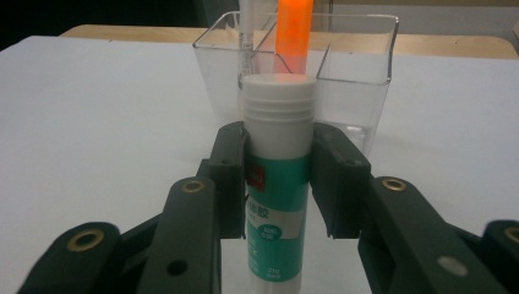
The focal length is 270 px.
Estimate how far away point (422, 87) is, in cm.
28.2
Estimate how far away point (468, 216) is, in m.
0.18
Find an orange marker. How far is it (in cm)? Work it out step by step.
Position in the image: (296, 21)
Edge pixels: (276, 34), (308, 37)
Span in pixels = √((308 - 276)² + (37 - 34)²) = 32 px
Real span ≈ 2.3 cm
Distance = focal length × real span / span in pixels = 270 × 2.3 / 32 = 19.4 cm
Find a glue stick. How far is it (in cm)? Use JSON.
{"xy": [278, 93], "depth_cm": 8.8}
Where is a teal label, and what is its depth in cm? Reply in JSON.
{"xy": [276, 177], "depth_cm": 9.6}
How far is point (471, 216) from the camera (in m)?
0.18
